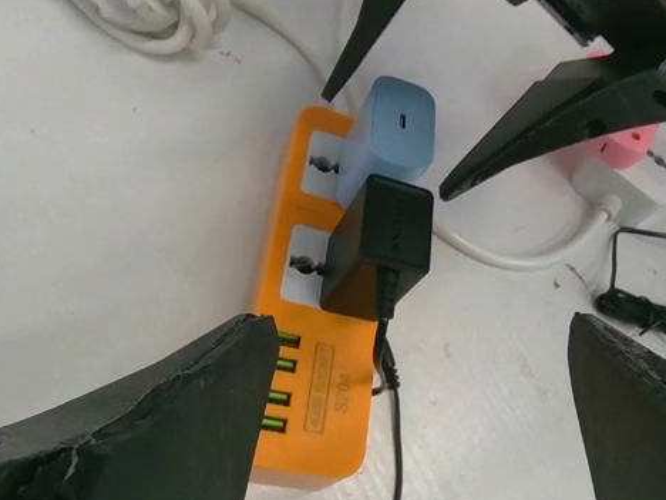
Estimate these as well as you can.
Hey, the place where the strip at (x=310, y=396) is: how would the black adapter at (x=382, y=247) have to move to get there, in the camera's left/right, up/down and forward/back? Answer in millimeters.
left by 27 mm, down by 54 mm, forward by 16 mm
Which direction should the gripper move sideways to line up with the blue charger at (x=393, y=133)?
left
Quick check: if the gripper pushes 140 mm straight ahead, do the fingertips go beyond the blue charger at (x=393, y=133)? (yes/no)
yes
Which way in the image, up or down, should the robot move the strip at (x=310, y=396) to put it at the blue charger at (x=393, y=133)?
up
